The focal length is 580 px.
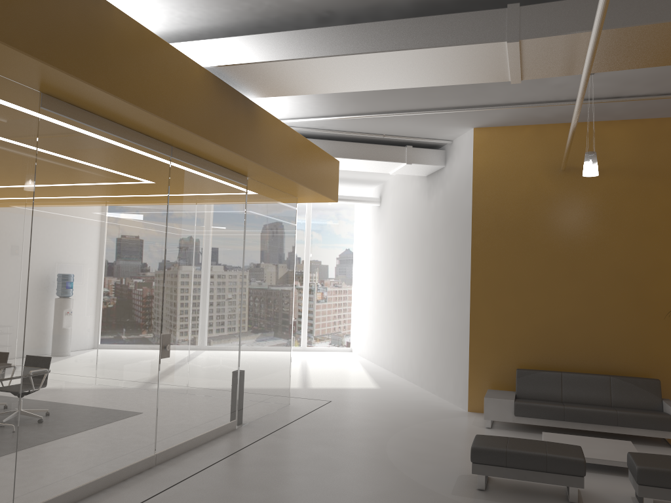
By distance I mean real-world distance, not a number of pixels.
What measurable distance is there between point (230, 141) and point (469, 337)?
5.03 m

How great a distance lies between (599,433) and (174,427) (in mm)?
5611

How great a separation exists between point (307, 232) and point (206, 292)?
10.2 metres

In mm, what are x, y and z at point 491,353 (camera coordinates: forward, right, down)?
(9017, 2415, 1591)

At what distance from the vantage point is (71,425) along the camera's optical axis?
4803 mm

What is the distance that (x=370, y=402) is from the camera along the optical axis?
9533 mm

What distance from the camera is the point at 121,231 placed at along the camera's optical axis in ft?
17.6

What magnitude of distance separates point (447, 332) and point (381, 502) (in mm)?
5237

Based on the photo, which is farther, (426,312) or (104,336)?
(426,312)

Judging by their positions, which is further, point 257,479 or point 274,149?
point 274,149

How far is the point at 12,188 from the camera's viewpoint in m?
4.22

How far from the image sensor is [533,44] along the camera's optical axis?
5.00 meters

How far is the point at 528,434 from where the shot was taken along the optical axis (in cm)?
773

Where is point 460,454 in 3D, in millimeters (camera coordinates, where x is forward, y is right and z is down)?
(6682, 1443, 2332)

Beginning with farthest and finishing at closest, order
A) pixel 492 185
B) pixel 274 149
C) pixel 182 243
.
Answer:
pixel 492 185
pixel 274 149
pixel 182 243

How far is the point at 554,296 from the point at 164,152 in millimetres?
6044

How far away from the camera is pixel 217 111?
19.6 feet

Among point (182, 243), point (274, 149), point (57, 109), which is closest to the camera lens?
point (57, 109)

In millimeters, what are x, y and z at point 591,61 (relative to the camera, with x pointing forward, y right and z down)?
(4706, 2072, -1536)

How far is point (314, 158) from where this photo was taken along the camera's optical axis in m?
8.66

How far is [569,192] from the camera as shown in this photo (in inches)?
347

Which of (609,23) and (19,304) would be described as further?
(609,23)

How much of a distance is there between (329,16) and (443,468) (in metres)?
4.76
